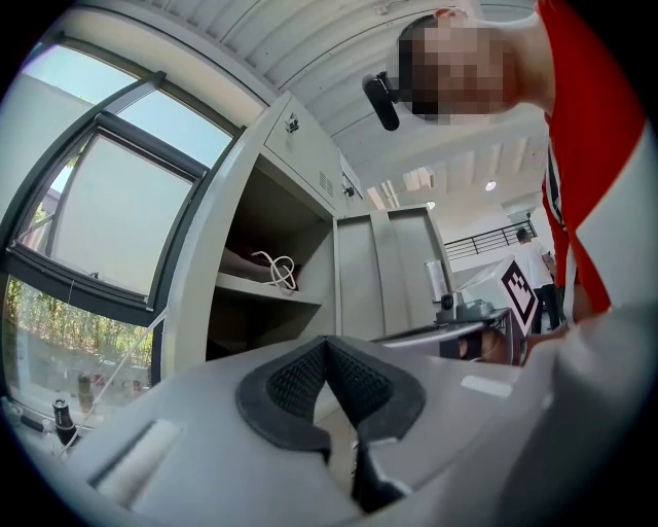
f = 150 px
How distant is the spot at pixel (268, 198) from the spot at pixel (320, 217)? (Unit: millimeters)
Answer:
roughly 141 mm
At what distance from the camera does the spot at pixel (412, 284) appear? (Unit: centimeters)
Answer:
roughly 29.8 cm
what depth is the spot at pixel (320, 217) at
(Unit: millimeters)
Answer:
roughly 406 mm
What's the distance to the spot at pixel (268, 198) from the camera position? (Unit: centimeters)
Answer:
roughly 33.0 cm
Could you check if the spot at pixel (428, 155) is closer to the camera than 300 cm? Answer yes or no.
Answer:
yes
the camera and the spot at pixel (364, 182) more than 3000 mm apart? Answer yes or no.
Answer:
no
